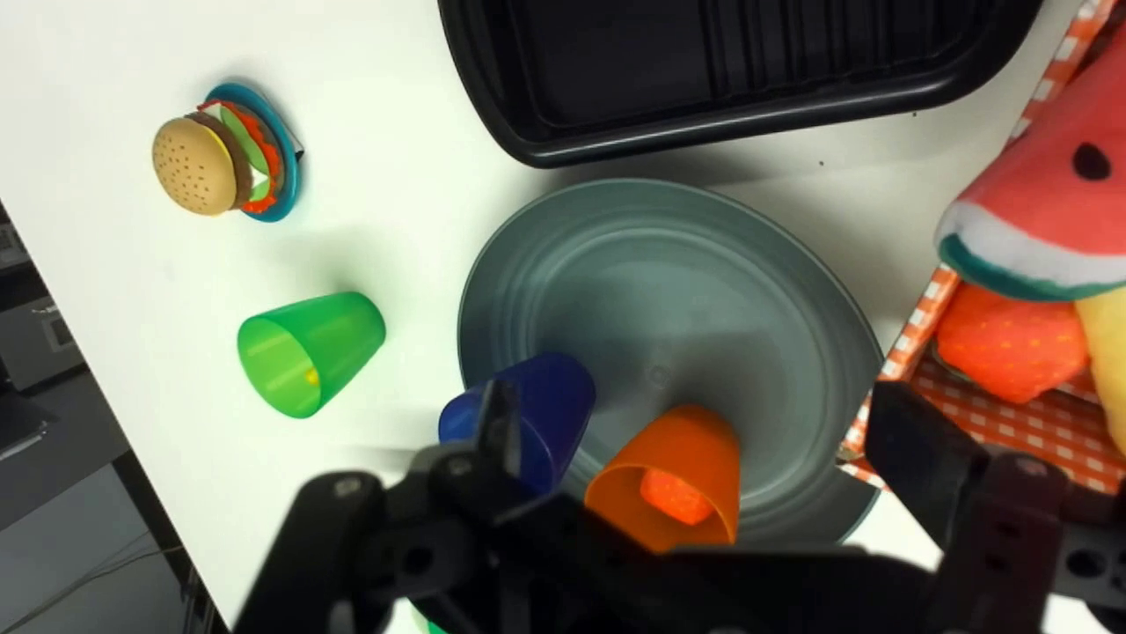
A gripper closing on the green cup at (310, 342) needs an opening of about 6.8 centimetres.
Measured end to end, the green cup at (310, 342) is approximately 10.1 centimetres.
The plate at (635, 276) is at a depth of 36.7 centimetres.
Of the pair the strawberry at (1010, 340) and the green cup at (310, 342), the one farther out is the green cup.
